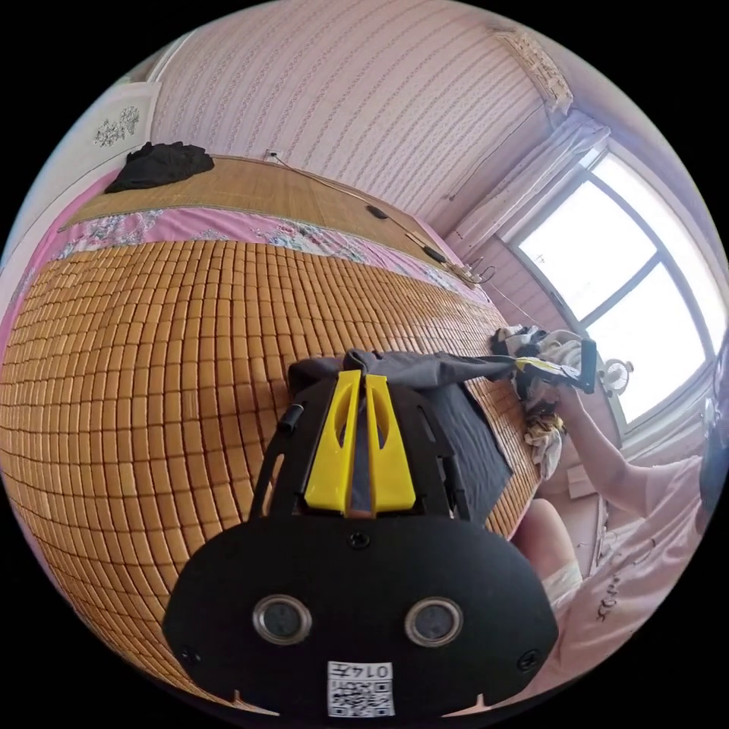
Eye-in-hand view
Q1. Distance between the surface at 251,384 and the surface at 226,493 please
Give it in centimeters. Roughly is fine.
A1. 15 centimeters

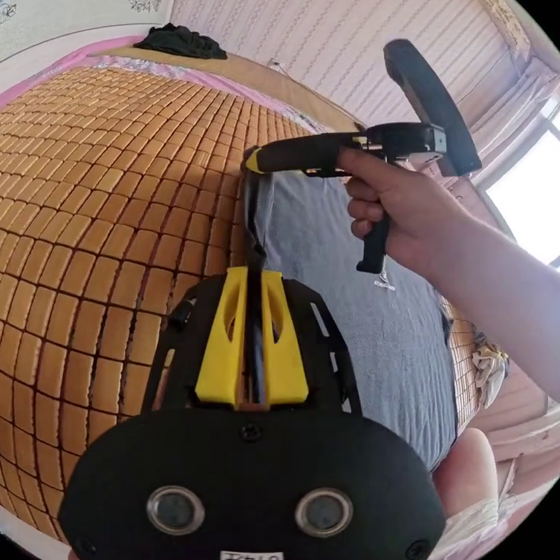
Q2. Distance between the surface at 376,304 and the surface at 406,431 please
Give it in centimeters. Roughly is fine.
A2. 20 centimeters

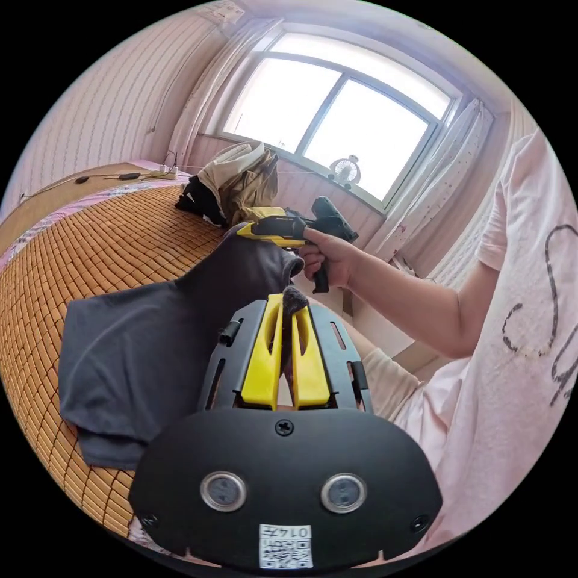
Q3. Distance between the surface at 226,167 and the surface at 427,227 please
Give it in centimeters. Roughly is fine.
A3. 172 centimeters

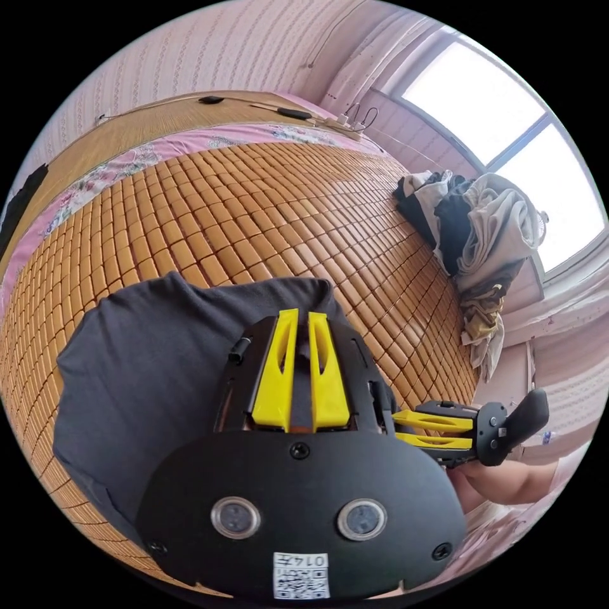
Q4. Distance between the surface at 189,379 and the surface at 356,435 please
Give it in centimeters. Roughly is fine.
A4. 16 centimeters

